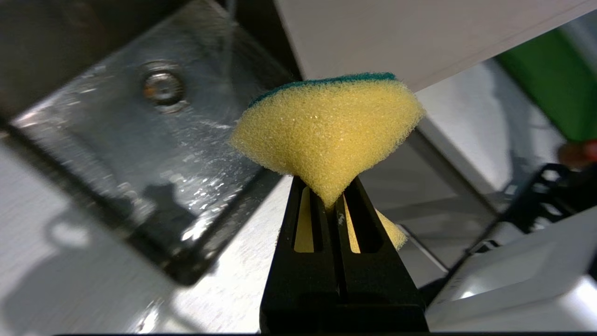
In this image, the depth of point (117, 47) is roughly 0.57 meters.
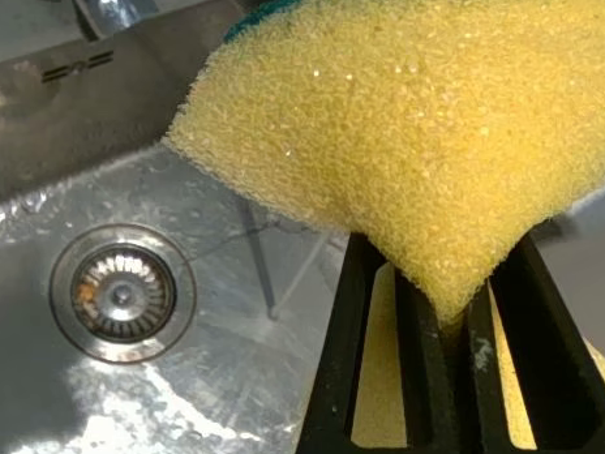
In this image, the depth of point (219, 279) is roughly 0.70 meters.
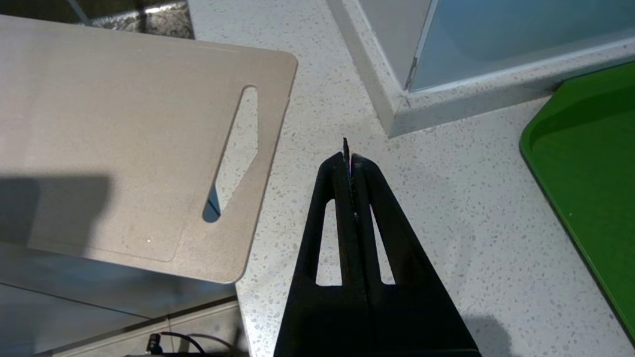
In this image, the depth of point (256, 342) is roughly 0.32 meters.
